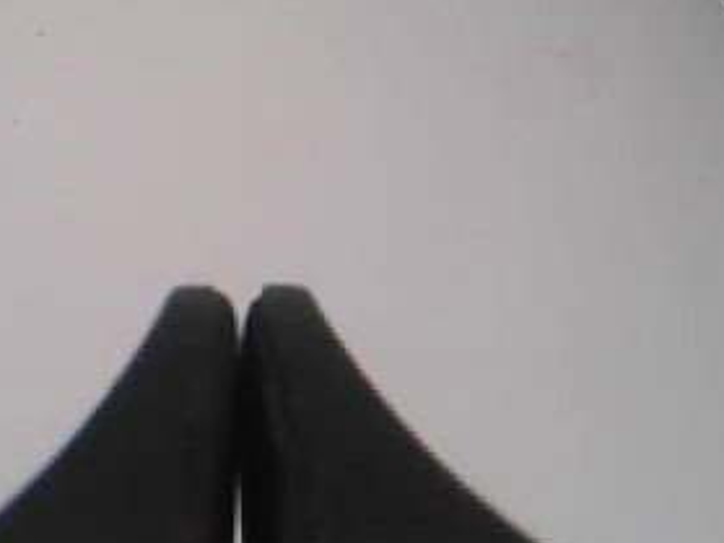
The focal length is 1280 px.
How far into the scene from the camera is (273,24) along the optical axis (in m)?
0.527

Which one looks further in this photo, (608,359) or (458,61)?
(458,61)

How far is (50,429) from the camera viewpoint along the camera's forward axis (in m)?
0.352

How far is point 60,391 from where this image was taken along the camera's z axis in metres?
0.364

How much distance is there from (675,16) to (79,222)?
0.943 ft

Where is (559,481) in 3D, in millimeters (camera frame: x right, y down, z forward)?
(51, 55, 361)

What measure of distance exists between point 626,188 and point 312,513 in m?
0.399

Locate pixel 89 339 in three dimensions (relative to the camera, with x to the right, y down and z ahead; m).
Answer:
(-0.081, 0.020, 0.379)

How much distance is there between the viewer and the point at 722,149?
19.35 inches

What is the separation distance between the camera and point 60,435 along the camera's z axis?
13.86 inches

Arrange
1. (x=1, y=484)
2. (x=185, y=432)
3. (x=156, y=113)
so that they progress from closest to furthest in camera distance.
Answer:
(x=185, y=432) → (x=1, y=484) → (x=156, y=113)

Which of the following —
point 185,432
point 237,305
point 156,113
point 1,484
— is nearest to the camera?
point 185,432

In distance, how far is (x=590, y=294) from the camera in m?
0.420

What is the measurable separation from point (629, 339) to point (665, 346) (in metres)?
0.011

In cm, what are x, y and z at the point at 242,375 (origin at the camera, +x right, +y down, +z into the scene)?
(-0.9, 0.8, 10.2)

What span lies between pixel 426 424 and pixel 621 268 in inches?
3.93

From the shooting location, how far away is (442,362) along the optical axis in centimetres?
38.9

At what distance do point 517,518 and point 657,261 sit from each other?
123mm

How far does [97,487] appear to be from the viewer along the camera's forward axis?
82 mm

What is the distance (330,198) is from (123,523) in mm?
367

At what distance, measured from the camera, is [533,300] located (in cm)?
41.4

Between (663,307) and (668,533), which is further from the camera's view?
(663,307)

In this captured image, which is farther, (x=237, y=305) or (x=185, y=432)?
(x=237, y=305)
